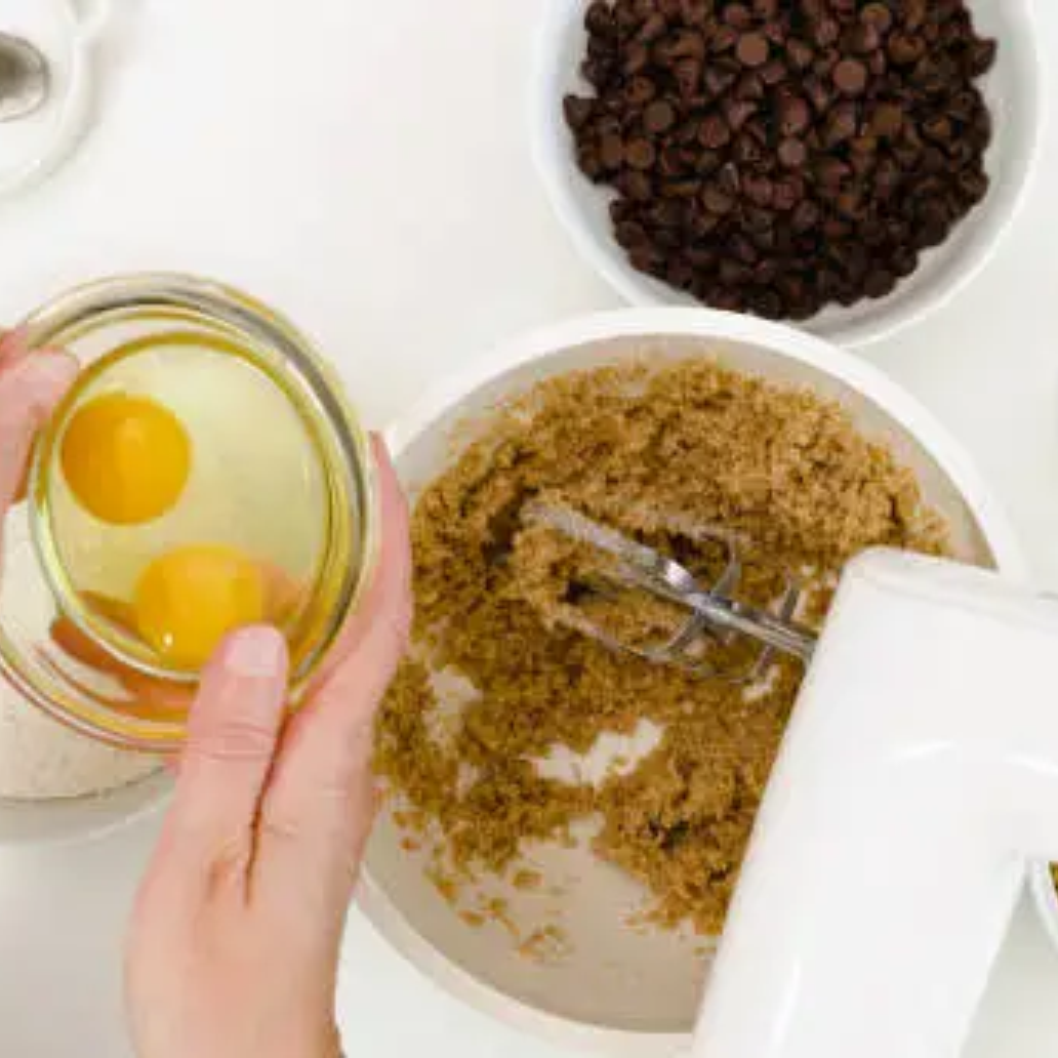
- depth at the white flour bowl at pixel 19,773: 79cm
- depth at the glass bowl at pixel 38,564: 67cm
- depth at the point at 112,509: 65cm
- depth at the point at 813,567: 80cm
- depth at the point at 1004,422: 82cm
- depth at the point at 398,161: 83cm
